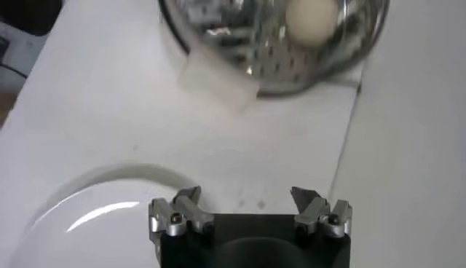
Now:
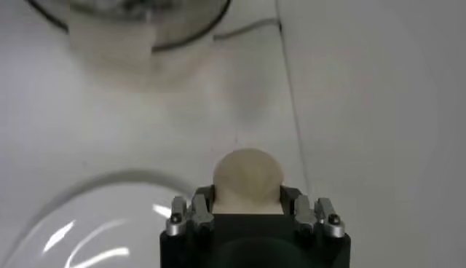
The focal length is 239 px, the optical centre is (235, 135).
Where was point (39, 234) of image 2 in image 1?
[81, 193]
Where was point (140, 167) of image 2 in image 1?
[184, 167]
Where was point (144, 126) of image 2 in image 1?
[202, 130]
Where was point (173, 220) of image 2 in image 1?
on the gripper
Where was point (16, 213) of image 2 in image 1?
[69, 166]
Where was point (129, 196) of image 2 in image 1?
[165, 191]
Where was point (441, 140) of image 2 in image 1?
out of view
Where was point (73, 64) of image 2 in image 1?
[163, 47]
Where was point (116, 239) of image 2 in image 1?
[140, 223]
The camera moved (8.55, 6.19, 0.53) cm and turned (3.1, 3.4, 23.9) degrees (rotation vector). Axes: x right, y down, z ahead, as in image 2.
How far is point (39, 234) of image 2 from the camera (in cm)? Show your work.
Match in image 1: (81, 193)
Lens distortion: small
With the camera's turn undone = (81, 193) rotated by (-3.1, -3.4, -23.9) degrees = (99, 273)
Disparity in x = 99 - 39 = 60 px
Pixels from centre = 99 - 235 = -136 px
Depth = (focal length * move right - pixels from centre * move ahead) / disparity = (239 * 8.55 - (-136) * 0.53) / 60 = (2043.45 - (-72.08)) / 60 = 2115.53 / 60 = 35.3 cm
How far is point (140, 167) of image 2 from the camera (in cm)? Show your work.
Match in image 1: (184, 167)
Lens distortion: small
With the camera's turn undone = (184, 167) rotated by (-3.1, -3.4, -23.9) degrees = (189, 202)
Disparity in x = 189 - 140 = 49 px
Pixels from centre = 189 - 235 = -46 px
Depth = (focal length * move right - pixels from centre * move ahead) / disparity = (239 * 8.55 - (-46) * 0.53) / 49 = (2043.45 - (-24.38)) / 49 = 2067.83 / 49 = 42.2 cm
